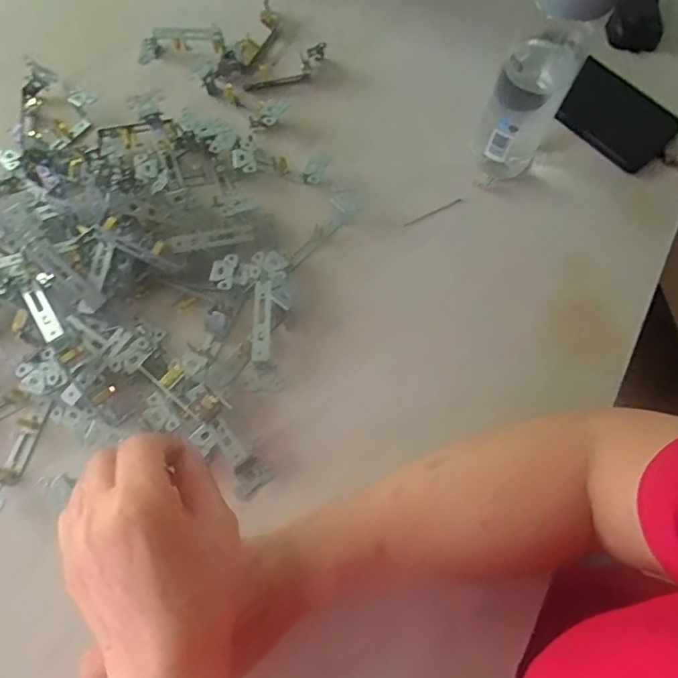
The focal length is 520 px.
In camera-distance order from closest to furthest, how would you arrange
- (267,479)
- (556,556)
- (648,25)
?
(556,556)
(267,479)
(648,25)

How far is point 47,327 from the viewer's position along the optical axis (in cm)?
40.4

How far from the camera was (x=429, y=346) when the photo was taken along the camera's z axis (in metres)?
0.485

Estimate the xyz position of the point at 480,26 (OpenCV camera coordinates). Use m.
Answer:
(0.127, -0.281, 0.470)

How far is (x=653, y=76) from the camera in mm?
545

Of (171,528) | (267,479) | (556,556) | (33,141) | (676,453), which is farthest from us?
(33,141)

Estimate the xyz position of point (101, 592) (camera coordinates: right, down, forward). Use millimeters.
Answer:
(-115, 122, 252)

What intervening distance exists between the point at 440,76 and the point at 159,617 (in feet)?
1.517

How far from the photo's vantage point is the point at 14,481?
40.1 cm

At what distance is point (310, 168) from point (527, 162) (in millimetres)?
200

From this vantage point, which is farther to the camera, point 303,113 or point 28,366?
point 303,113

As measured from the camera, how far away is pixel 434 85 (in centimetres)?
47.2

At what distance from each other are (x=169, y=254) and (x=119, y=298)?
0.054 meters

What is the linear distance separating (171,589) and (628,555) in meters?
0.269

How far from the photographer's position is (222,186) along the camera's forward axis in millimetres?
482

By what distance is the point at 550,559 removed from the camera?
33.5 cm

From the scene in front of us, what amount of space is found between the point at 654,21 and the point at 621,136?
0.404ft

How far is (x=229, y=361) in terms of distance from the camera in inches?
16.76

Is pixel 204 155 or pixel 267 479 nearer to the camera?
pixel 267 479

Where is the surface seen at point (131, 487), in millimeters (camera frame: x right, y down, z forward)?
(-104, 74, 262)

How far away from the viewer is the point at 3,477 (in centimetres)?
39.8

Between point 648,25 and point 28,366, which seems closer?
point 28,366

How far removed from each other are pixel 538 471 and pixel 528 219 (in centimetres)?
25.8
